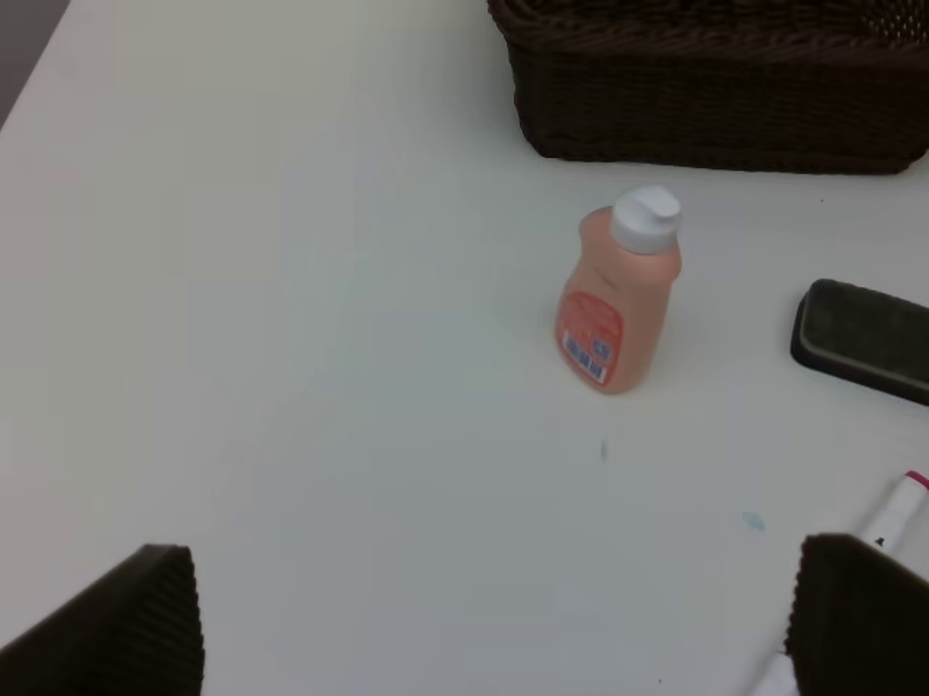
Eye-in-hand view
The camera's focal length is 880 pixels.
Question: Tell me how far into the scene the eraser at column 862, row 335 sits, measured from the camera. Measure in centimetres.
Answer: 43.7 cm

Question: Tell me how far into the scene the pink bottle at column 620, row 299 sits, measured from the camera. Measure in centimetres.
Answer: 36.5 cm

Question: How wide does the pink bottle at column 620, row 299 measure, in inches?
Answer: 1.8 in

